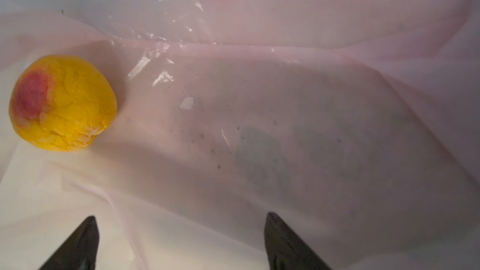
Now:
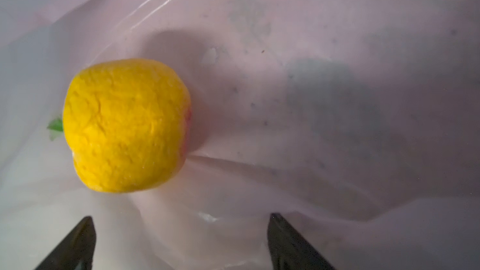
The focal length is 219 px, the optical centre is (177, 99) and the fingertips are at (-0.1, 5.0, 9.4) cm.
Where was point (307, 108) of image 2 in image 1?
[249, 163]
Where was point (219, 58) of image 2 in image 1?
[194, 107]
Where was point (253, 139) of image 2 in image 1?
[208, 176]
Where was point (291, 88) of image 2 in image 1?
[241, 147]
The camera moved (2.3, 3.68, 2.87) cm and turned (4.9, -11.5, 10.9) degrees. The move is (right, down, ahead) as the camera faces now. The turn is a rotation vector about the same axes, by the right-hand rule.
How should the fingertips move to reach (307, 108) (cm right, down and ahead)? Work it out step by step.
Same point in image 1: (249, 163)
Lens distortion: small
With the camera's turn undone = (249, 163) rotated by (-4.9, 11.5, -10.9) degrees = (319, 170)
Parallax in y = 170 - 108 = 62 px
Pixels from centre = 170 - 99 = 71 px
Depth = (focal length × move down - pixels from centre × move ahead) / parallax = (219 × 3.68 - 71 × 2.87) / 62 = (805.92 - 203.77) / 62 = 602.15 / 62 = 9.7 cm
Right of the camera = (x - centre x) × depth / focal length = (307 - 177) × 9.7 / 219 = 5.8 cm
Down from the camera = (y - centre y) × depth / focal length = (108 - 99) × 9.7 / 219 = 0.4 cm
Offset = (right, down, depth) - fingertips = (5.8, 0.4, 9.7) - (-0.1, 5.0, 9.4) = (5.9, -4.6, 0.3) cm
Is that point where the fingertips would close? no
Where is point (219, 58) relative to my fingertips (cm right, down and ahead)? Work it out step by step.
Same point in image 1: (194, 107)
Lens distortion: small
With the camera's turn undone = (194, 107) rotated by (-4.9, 11.5, -10.9) degrees = (243, 119)
Parallax in y = 119 - 58 = 61 px
Pixels from centre = 119 - 99 = 20 px
Depth = (focal length × move down - pixels from centre × move ahead) / parallax = (219 × 3.68 - 20 × 2.87) / 61 = (805.92 - 57.4) / 61 = 748.52 / 61 = 12.3 cm
Right of the camera ≈ 2.4 cm
Down from the camera ≈ -2.1 cm
Offset = (right, down, depth) - fingertips = (2.4, -2.1, 12.3) - (-0.1, 5.0, 9.4) = (2.5, -7.1, 2.9) cm
Is that point where the fingertips would close? no
